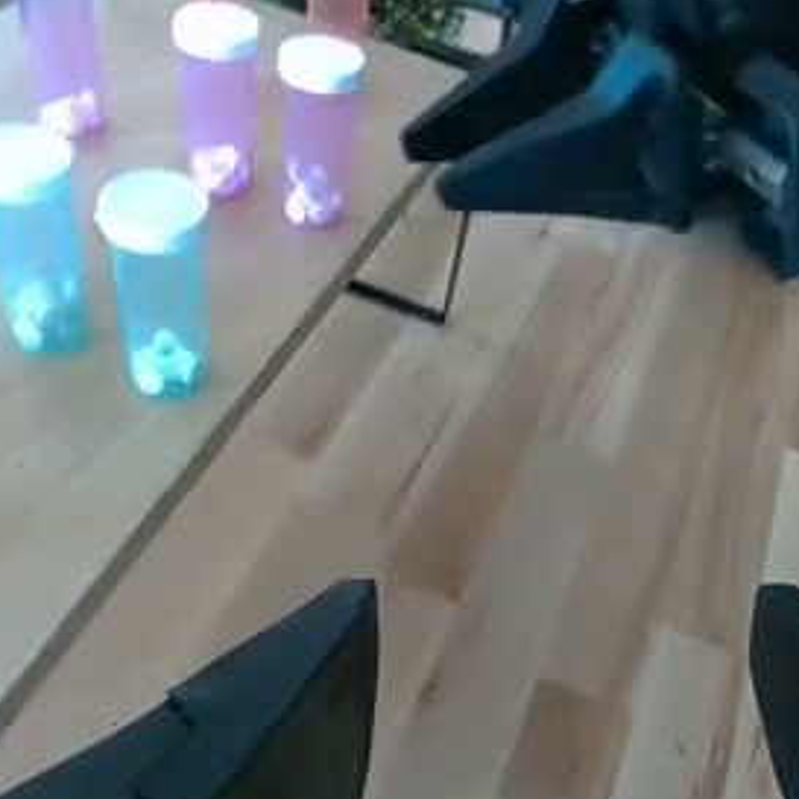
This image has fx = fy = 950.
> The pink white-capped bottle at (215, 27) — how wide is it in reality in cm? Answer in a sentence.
The pink white-capped bottle at (215, 27) is approximately 2.4 centimeters in width.
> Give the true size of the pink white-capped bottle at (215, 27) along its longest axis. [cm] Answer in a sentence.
Measured along its longest side, the pink white-capped bottle at (215, 27) is about 6.5 centimeters.
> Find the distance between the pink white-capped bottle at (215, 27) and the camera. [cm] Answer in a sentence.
The distance from the camera to the pink white-capped bottle at (215, 27) comes out to 30.5 centimeters.
